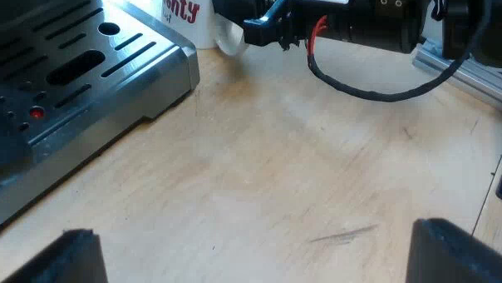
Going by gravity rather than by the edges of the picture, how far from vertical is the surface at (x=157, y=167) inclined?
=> 90 deg
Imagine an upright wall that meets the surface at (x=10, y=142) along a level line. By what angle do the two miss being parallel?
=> 84 deg
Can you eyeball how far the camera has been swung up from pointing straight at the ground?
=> 43 deg
